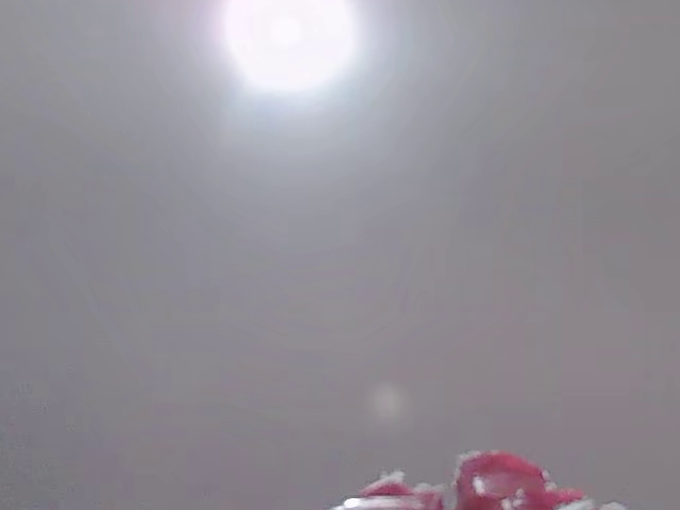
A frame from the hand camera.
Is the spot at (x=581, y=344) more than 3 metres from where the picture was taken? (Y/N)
N

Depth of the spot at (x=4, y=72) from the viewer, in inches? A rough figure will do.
85 inches

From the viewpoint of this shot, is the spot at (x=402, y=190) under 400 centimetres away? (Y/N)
Y

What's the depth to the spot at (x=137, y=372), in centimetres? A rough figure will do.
207 centimetres

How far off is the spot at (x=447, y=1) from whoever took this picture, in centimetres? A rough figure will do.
220 centimetres

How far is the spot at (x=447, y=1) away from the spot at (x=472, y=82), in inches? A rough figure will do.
6 inches

